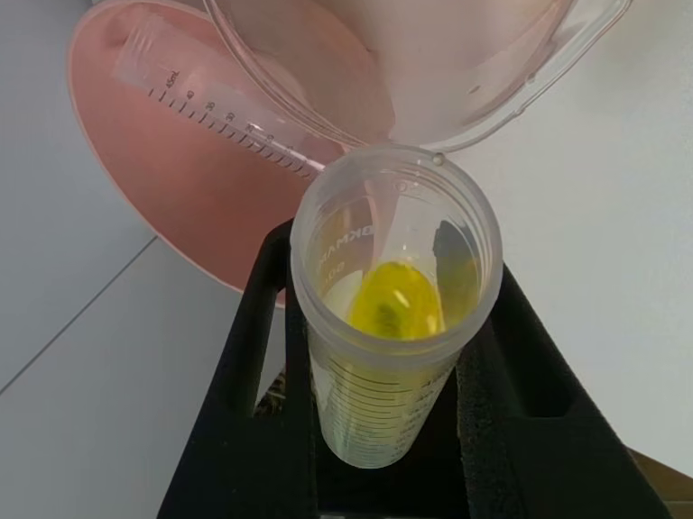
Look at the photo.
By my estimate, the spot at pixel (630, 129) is 21.9 cm from the camera.
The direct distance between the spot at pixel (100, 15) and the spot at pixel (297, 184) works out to 12.8 cm.
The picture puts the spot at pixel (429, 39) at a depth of 23.3 cm.
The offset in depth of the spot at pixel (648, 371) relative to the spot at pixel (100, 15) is 10.4 cm.
